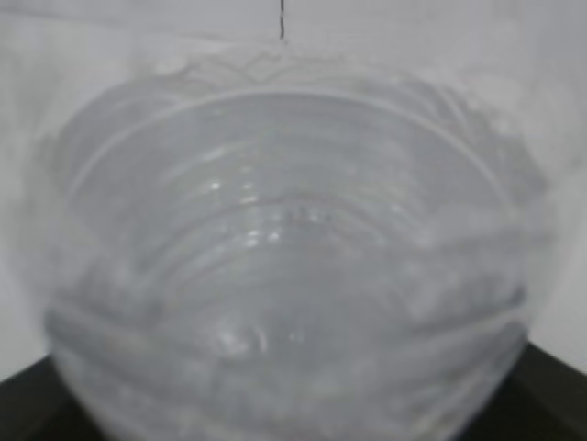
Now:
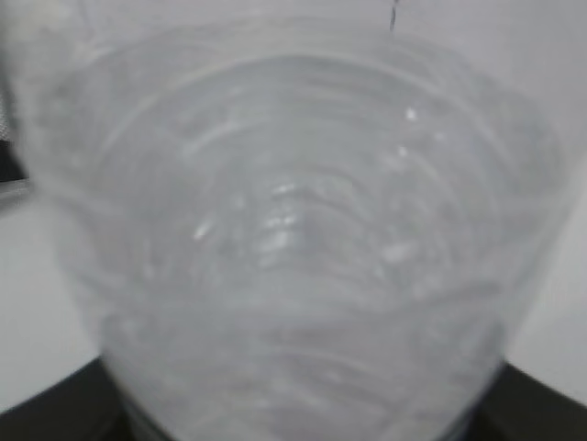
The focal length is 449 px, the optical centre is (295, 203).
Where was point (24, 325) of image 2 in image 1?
out of view
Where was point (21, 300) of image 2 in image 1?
out of view
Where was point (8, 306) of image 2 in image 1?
out of view
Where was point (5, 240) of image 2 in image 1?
out of view
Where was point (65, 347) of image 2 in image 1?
out of view
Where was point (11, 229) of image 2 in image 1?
out of view
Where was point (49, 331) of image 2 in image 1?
out of view
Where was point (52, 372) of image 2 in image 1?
out of view
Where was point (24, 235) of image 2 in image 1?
out of view
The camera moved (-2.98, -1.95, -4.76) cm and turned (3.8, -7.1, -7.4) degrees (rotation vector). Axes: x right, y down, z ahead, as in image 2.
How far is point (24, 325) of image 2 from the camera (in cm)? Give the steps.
Same point in image 1: out of view, so can't triangulate
Depth by eye ≈ 24.5 cm
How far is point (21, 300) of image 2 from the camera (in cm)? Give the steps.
Same point in image 1: out of view, so can't triangulate
Depth by eye ≈ 25.7 cm
